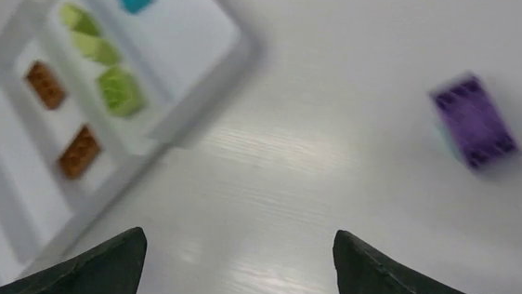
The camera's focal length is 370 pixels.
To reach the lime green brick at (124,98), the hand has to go left.
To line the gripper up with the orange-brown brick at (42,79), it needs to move 25.8 cm to the left.
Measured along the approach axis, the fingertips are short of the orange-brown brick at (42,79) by 31.5 cm.
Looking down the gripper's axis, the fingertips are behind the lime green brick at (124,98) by 24.6 cm.
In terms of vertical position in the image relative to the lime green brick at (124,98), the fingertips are further down.
